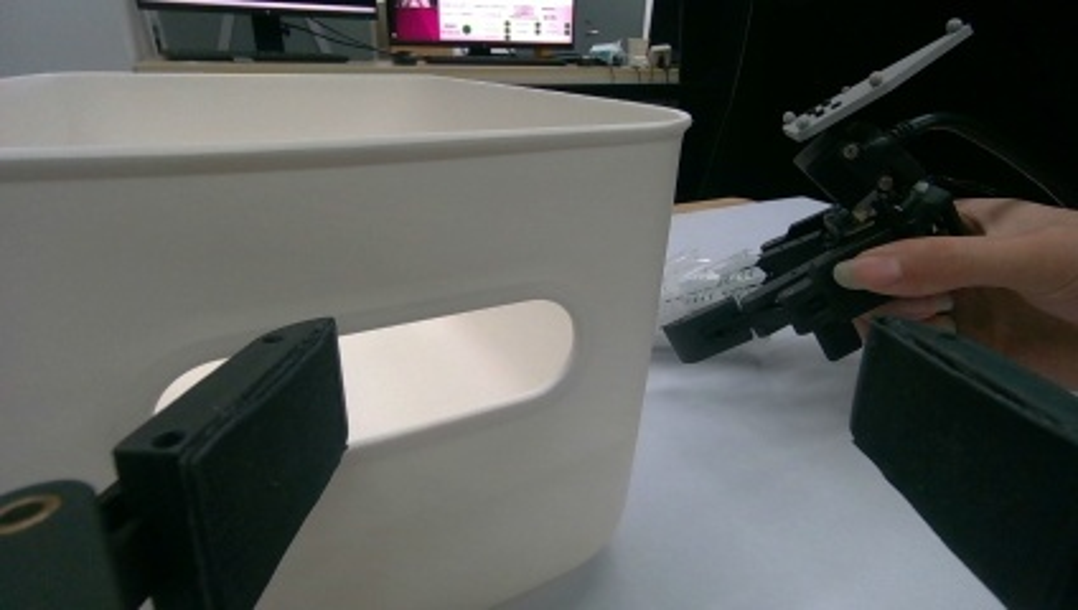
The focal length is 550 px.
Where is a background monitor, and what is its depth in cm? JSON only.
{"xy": [461, 31], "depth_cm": 171.0}
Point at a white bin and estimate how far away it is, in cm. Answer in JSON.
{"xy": [230, 207], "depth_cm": 9.0}
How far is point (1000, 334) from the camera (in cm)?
25.9
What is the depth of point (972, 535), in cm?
6.9
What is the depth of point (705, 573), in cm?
19.0
